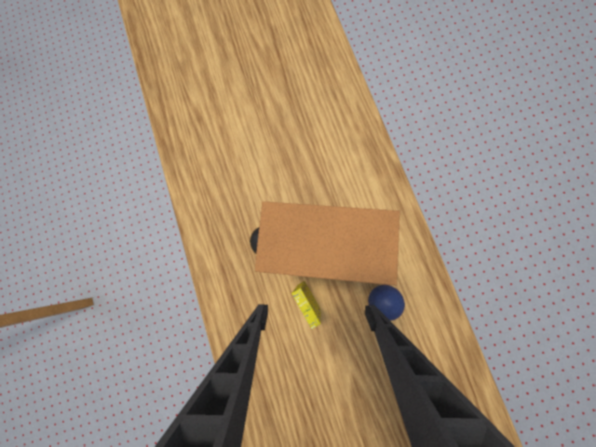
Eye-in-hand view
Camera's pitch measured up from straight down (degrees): 9
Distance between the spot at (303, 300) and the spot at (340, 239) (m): 0.169
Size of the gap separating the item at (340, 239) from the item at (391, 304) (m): 0.038
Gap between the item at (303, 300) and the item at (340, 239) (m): 0.031
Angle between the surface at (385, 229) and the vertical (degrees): 90
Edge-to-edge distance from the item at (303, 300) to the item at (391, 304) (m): 0.094
